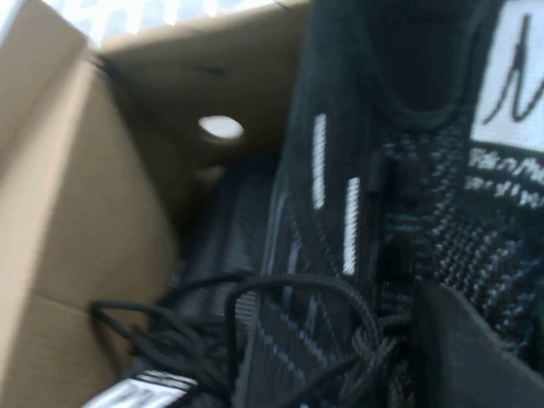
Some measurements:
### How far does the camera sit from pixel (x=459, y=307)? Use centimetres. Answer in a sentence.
Measured from the camera, pixel (x=459, y=307) is 9.0 centimetres away.

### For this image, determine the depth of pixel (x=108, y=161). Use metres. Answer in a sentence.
The camera is separated from pixel (x=108, y=161) by 0.261 metres.

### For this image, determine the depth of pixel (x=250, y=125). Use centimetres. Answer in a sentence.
Pixel (x=250, y=125) sits 29.5 centimetres from the camera.

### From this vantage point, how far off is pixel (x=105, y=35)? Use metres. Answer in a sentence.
In camera coordinates, pixel (x=105, y=35) has a depth of 0.484 metres.

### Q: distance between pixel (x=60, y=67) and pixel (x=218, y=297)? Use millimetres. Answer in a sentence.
distance from pixel (x=60, y=67) to pixel (x=218, y=297) is roughly 137 millimetres

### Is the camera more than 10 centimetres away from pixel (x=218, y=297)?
yes

